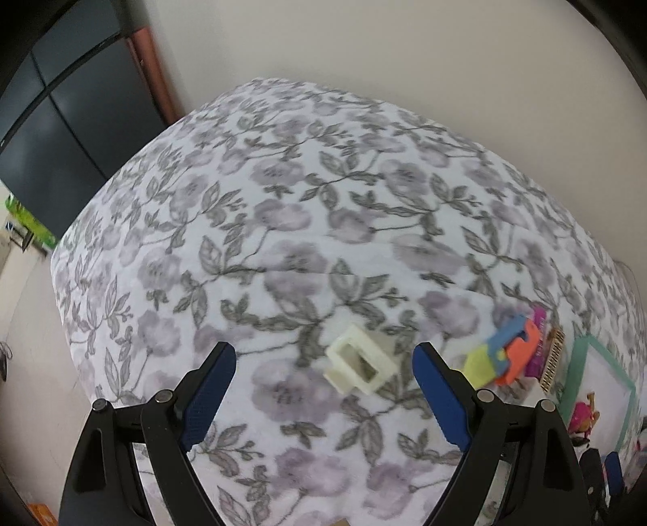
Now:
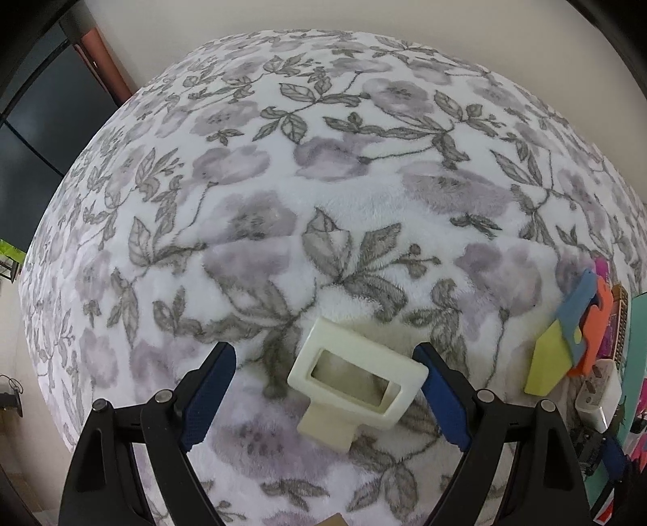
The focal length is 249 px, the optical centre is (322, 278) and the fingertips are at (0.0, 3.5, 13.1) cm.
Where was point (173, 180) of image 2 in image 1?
[238, 216]
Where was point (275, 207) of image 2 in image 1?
[314, 254]
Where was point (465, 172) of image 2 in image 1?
[437, 243]
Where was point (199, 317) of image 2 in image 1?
[257, 314]
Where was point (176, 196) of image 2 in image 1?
[242, 230]
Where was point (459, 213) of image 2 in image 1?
[426, 271]
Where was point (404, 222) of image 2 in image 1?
[390, 274]
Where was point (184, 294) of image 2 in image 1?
[248, 298]
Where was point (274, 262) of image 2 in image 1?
[311, 288]
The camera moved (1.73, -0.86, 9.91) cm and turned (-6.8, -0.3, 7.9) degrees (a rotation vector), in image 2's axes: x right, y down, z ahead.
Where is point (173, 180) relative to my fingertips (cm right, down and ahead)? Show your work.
Match in image 1: (238, 216)
Lens distortion: too large to triangulate
Depth: about 17.5 cm
Right of the camera: about -12.9 cm
Down from the camera: about -8.5 cm
From the fingertips = (right, down, depth) - fingertips = (-12.9, -8.5, 17.5) - (0.0, 3.5, 13.1) = (-12.9, -12.0, 4.4) cm
Between the fingers? no
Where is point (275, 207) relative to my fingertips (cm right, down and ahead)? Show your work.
Match in image 1: (314, 254)
Lens distortion: small
With the camera's turn undone = (314, 254) rotated by (6.8, 0.3, -7.9) degrees = (310, 225)
Disparity in x = 310 - 275 = 35 px
Pixels from centre = 310 - 322 = -12 px
Depth = (focal length * move right - pixels from centre * move ahead) / disparity = (249 * 1.73 - (-12) * 9.91) / 35 = (430.77 - (-118.92)) / 35 = 549.69 / 35 = 15.7 cm
Right of the camera: about -3.1 cm
Down from the camera: about -4.6 cm
From the fingertips = (right, down, depth) - fingertips = (-3.1, -4.6, 15.7) - (0.0, 3.5, 13.1) = (-3.1, -8.1, 2.6) cm
Between the fingers? no
